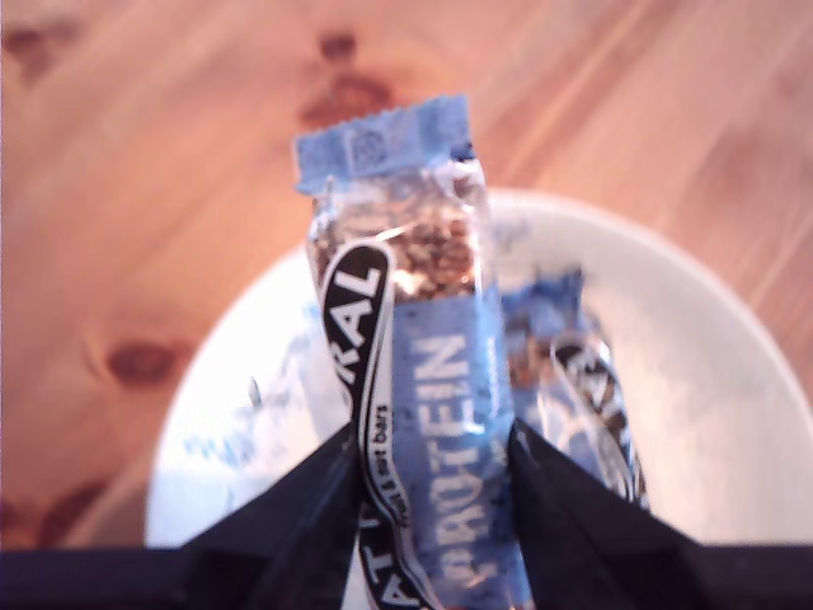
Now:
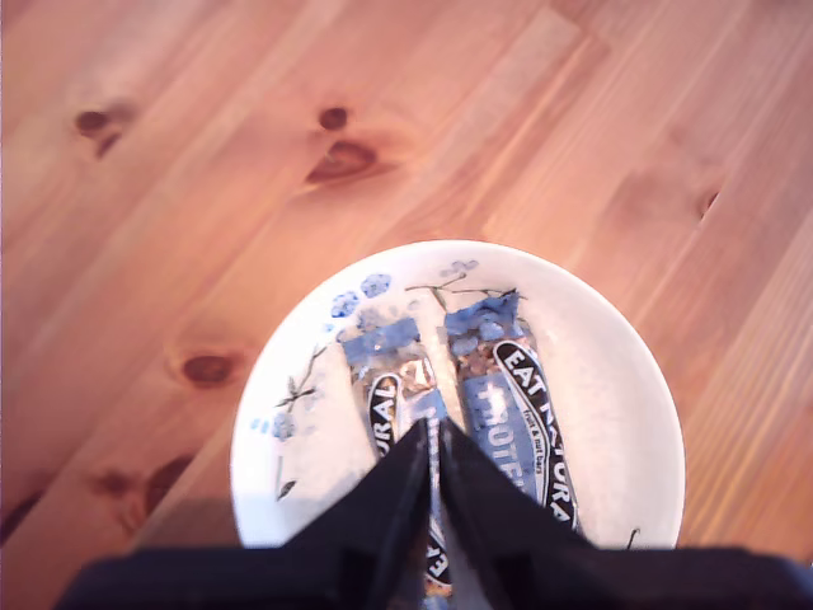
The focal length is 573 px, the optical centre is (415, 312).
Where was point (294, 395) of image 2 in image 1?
[257, 405]
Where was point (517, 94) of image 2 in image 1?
[578, 25]
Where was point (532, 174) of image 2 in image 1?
[598, 124]
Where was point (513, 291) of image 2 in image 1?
[578, 268]
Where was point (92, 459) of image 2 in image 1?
out of view
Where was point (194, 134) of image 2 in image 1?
[155, 57]
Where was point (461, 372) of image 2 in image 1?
hidden
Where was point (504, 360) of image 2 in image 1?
[566, 365]
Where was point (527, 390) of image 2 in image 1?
[600, 409]
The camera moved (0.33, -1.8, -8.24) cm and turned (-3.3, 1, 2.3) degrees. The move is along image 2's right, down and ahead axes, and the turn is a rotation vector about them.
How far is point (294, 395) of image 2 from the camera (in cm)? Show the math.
Match in image 1: (257, 405)
Lens distortion: small
Corrected for the turn = (257, 405) rotated by (3.3, -1, -2.3) degrees = (251, 378)
Shift in x = 251 − 294 = -43 px
Pixels from centre = 251 − 415 = -164 px
Depth = (focal length × move right − pixels from centre × move ahead) / shift = (573 × 0.33 − (-164) × (-8.24)) / (-43) = (189.09 − 1351.36) / (-43) = -1162.27 / (-43) = 27.0 cm
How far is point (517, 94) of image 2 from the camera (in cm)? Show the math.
Match in image 1: (578, 25)
Lens distortion: small
Corrected for the turn = (578, 25) rotated by (3.3, -1, -2.3) degrees = (560, -22)
Shift in y = -22 − 94 = -116 px
Pixels from centre = -22 − 312 = -334 px
Depth = (focal length × move down − pixels from centre × move ahead) / shift = (573 × (-1.8) − (-334) × (-8.24)) / (-116) = (-1031.4 − 2752.16) / (-116) = -3783.56 / (-116) = 32.6 cm
